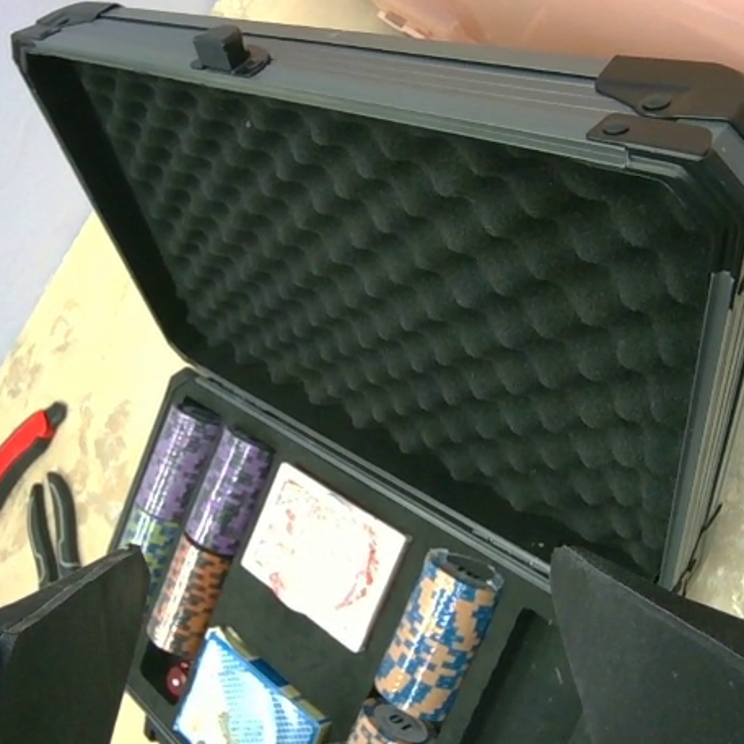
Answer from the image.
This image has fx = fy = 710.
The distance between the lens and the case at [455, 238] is 239 mm.
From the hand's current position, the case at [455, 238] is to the right.
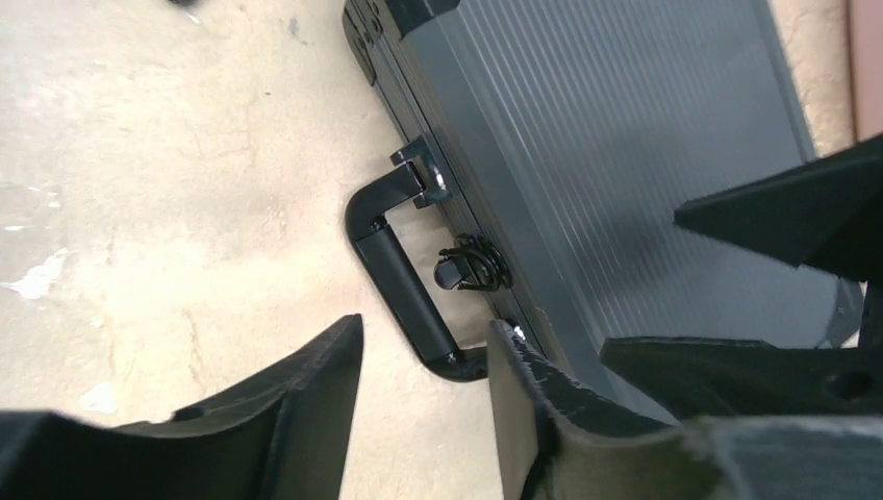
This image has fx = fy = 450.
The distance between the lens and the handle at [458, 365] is 282 mm.
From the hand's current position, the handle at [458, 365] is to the right.
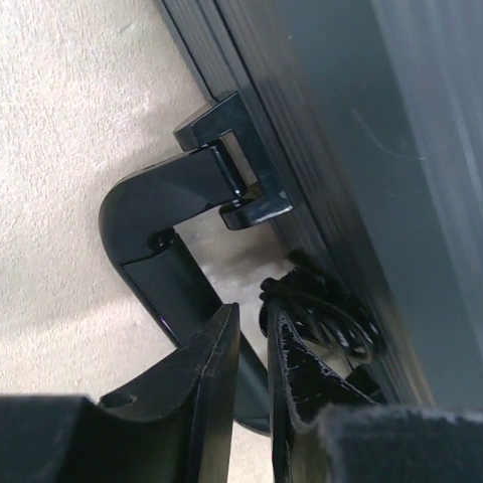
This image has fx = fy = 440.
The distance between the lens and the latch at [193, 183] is 127 mm.
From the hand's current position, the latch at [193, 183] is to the left.
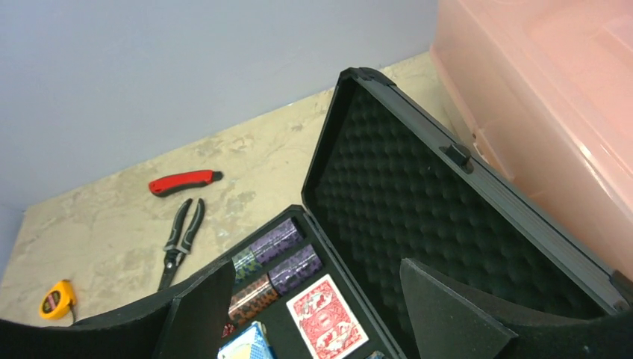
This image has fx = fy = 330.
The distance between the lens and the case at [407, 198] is 333 mm.
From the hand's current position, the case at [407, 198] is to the right.
